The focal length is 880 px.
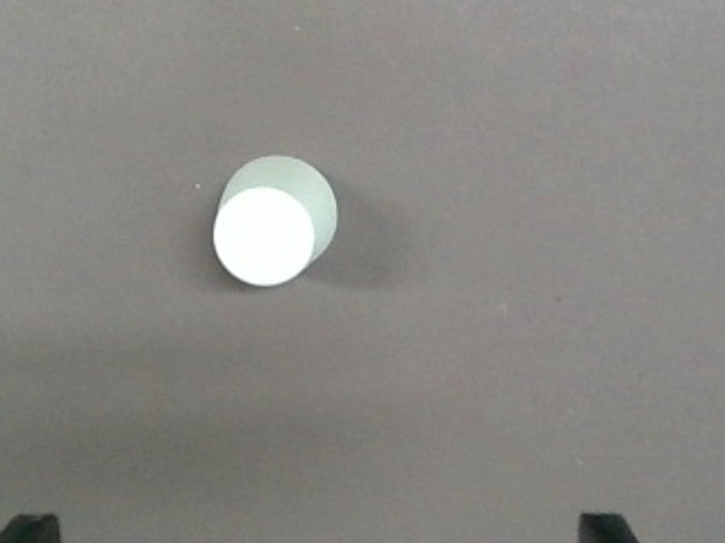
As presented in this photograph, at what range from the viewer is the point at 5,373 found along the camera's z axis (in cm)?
60.4

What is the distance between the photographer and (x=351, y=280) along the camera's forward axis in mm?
587

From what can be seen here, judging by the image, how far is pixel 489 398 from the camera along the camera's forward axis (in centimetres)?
60.3

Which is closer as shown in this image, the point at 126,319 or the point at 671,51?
the point at 671,51

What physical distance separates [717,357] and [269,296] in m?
0.30

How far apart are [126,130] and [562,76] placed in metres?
0.28

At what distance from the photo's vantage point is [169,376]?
1.977 feet

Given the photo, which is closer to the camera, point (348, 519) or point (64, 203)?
point (64, 203)

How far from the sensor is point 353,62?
556 mm

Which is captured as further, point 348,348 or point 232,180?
point 348,348

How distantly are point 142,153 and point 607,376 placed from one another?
1.128ft

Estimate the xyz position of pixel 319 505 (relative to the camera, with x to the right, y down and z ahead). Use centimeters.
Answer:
(-3.0, 16.3, 62.1)

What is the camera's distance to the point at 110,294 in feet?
1.94

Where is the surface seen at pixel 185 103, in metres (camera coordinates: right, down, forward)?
(-0.114, -0.109, 0.563)

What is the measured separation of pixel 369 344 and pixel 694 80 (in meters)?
0.27

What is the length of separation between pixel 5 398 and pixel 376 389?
25.5cm

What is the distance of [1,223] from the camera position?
58.1 centimetres

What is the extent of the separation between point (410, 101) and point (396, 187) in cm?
5.6

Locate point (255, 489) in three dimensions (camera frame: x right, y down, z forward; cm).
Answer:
(-7.4, 15.2, 61.9)

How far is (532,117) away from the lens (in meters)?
0.56

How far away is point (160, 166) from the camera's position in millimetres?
572
